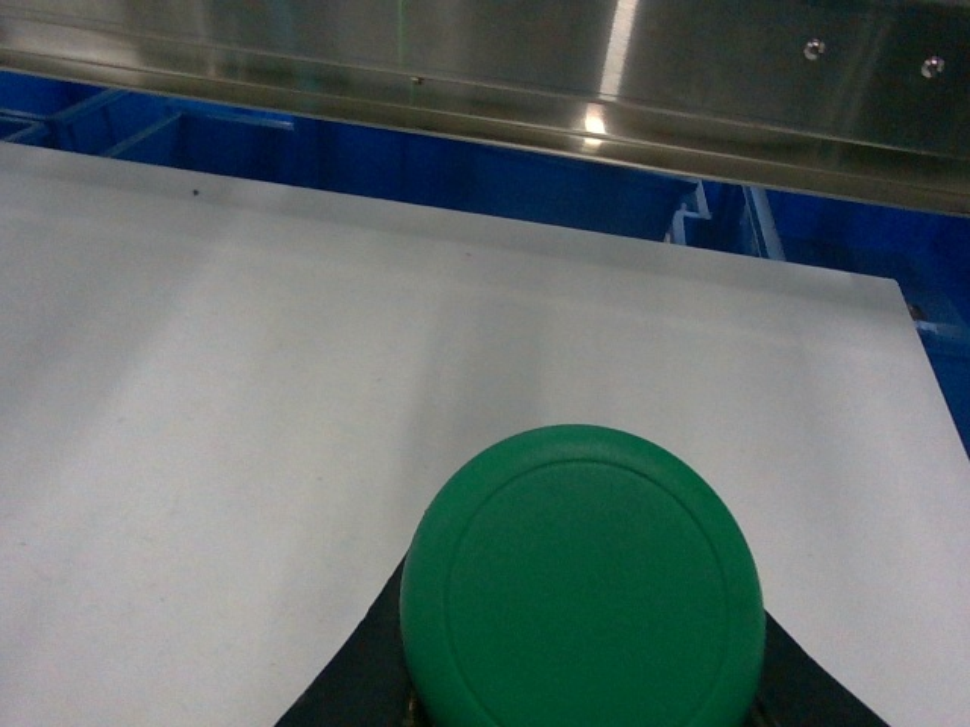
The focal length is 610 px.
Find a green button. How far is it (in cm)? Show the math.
Pixel: (581, 589)
Endpoints: (403, 576), (757, 576)
Size in pixels = 757 − 403 = 354 px
Real size ≈ 3.8 cm
Depth = focal length × real size / size in pixels = 610 × 3.8 / 354 = 6.5 cm
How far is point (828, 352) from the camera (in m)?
0.381
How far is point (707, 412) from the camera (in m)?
0.343
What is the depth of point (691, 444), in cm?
32.9
